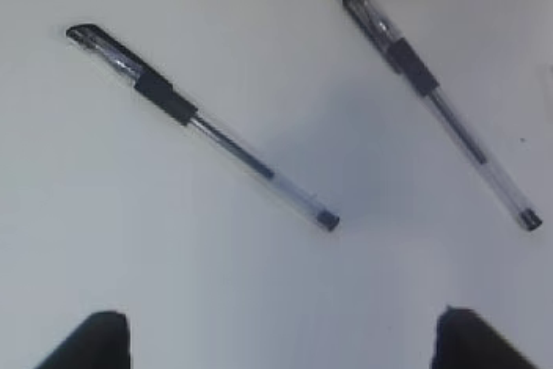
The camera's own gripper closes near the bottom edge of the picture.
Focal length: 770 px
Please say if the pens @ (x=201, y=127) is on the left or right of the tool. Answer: Left
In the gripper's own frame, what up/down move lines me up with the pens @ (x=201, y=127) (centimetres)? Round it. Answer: 4 centimetres down
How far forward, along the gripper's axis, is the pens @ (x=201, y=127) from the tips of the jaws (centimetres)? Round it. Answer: Roughly 23 centimetres
